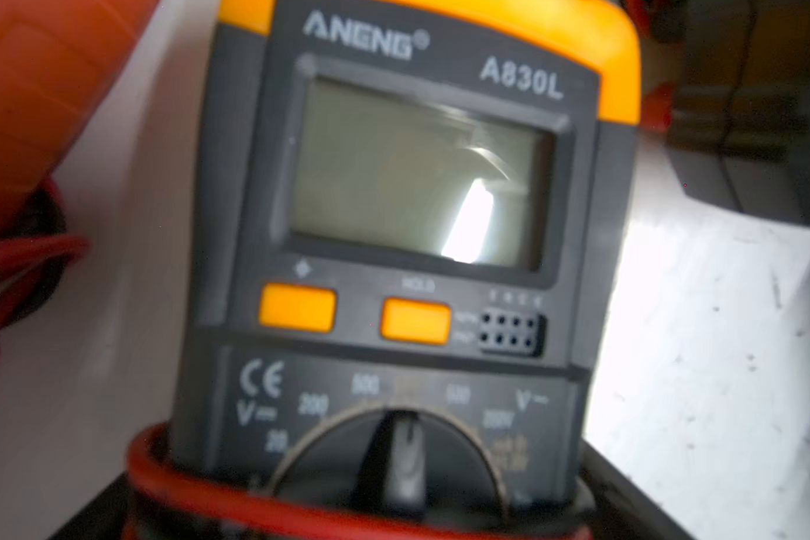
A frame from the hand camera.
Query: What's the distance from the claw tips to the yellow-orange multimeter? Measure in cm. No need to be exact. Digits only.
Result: 8
